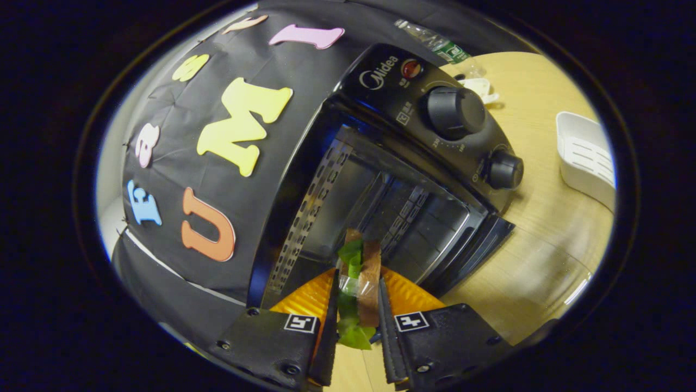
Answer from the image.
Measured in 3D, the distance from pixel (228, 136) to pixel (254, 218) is 35.8 cm.
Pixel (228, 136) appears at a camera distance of 46.4 cm.
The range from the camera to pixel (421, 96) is 7.3 cm.
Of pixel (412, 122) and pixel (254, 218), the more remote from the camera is pixel (254, 218).
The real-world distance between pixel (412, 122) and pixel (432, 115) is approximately 1.3 cm.
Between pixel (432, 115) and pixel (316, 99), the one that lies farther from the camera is pixel (316, 99).
